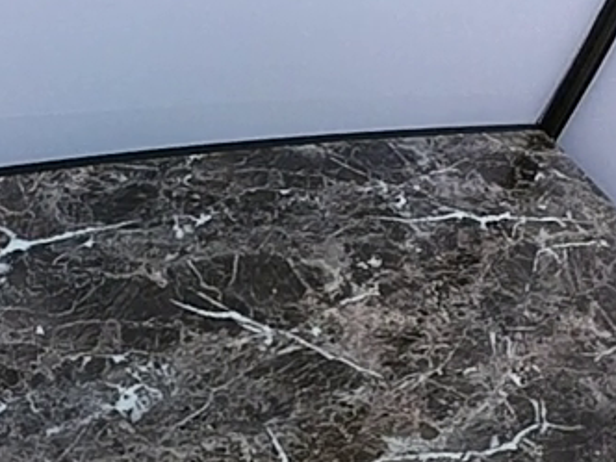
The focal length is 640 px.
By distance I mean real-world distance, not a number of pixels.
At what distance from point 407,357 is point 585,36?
0.629 metres

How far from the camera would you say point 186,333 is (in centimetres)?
45.6

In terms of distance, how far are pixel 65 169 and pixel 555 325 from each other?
0.488 metres

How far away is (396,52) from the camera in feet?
2.294

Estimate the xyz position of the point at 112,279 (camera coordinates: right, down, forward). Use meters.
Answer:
(-0.149, 0.037, 0.469)

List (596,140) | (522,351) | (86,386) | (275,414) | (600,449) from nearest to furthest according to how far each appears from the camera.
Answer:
(86,386), (275,414), (600,449), (522,351), (596,140)

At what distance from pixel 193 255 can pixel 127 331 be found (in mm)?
97

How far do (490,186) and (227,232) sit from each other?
35.1 centimetres

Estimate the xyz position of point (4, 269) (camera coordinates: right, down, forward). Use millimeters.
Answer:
(-228, 29, 441)

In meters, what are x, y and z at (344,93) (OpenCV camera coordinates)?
(0.042, -0.154, 0.707)

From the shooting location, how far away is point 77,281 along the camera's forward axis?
17.98 inches

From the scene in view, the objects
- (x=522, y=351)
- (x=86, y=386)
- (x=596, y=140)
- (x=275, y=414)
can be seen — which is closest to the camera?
(x=86, y=386)

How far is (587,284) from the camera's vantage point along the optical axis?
66.1cm

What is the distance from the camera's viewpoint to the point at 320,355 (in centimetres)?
48.0

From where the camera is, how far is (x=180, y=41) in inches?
21.73

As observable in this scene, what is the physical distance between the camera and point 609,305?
2.123ft

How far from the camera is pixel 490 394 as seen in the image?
0.503m

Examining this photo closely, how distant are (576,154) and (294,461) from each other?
2.487 ft

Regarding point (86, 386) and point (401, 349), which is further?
point (401, 349)

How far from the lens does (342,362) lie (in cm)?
48.1

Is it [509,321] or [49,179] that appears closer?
[49,179]

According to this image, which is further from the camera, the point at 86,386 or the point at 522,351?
the point at 522,351

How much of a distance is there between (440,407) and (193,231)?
250 millimetres
